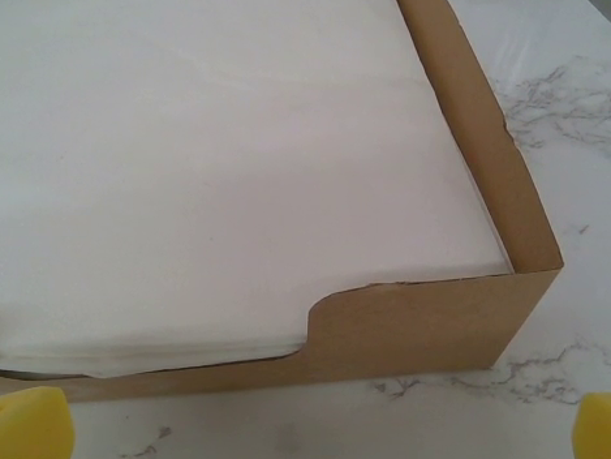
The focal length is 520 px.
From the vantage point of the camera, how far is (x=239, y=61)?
18.8 centimetres

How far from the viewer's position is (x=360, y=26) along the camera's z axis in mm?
207

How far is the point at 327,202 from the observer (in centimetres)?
14.7

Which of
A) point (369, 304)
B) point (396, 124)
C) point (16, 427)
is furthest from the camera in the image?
point (396, 124)

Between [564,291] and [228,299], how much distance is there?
5.03 inches

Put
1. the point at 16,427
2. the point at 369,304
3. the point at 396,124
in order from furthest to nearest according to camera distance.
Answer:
the point at 396,124
the point at 369,304
the point at 16,427

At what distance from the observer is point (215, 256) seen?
137 mm

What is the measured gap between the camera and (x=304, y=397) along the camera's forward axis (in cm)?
16.1

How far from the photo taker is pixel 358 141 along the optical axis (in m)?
0.16

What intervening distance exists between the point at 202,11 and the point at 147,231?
115mm

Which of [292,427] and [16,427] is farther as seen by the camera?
[292,427]

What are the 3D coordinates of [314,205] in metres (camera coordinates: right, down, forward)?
(0.003, -0.007, 0.147)

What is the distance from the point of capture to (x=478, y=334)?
5.67 inches

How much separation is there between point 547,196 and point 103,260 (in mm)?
177

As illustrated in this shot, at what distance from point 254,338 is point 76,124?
0.09m

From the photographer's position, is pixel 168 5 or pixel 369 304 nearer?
pixel 369 304

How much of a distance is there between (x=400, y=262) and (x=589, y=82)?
0.666 feet

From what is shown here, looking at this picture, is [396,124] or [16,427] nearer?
[16,427]

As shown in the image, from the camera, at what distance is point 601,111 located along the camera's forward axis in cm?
25.3

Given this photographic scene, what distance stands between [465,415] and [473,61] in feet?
0.38

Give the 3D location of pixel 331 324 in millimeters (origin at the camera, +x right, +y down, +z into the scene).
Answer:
(6, 23, 128)

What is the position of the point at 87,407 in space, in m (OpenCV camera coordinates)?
(-0.066, 0.054, 0.158)

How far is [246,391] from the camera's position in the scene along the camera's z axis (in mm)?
161
